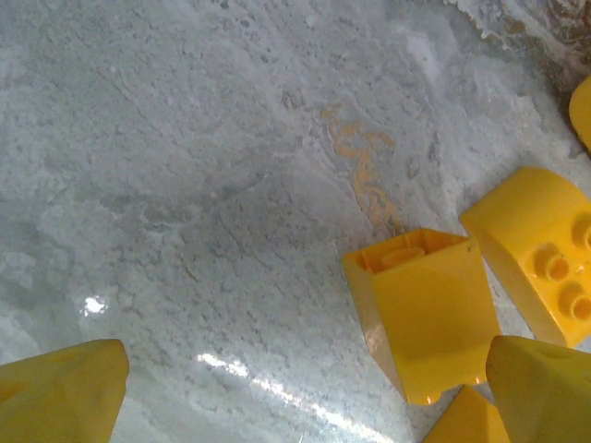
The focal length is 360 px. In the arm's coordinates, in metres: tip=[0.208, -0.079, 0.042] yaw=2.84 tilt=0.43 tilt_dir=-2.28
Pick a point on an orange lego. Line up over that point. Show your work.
Orange lego: pixel (417, 283)
Where the gripper would land: (288, 320)
Offset right in the picture ≈ 0.031 m
Offset up in the picture ≈ 0.018 m
Picture right, in the arm's axes = (cos(yaw), sin(yaw)) = (cos(2.84), sin(2.84)) = (-0.955, 0.297)
Picture up, in the arm's axes = (-sin(yaw), cos(yaw)) = (-0.297, -0.955)
Move = offset right × picture right + offset up × picture up = 0.031 × (-0.955, 0.297) + 0.018 × (-0.297, -0.955) = (-0.035, -0.008) m
Goal = tip + move = (0.208, -0.079) + (-0.035, -0.008) = (0.173, -0.087) m
Distance to move = √((-0.035)² + (-0.008)²) = 0.036 m
Lined up already (within 0.02 m)? 0.036 ≥ 0.02, so no
